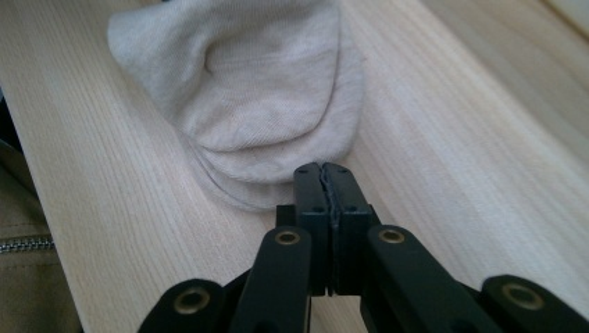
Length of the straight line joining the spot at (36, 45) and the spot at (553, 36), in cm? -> 25.4cm
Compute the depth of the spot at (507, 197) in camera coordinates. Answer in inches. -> 4.6in
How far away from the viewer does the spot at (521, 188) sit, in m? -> 0.119m
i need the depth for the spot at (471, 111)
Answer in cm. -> 12.9cm
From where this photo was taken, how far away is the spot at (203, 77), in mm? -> 99mm
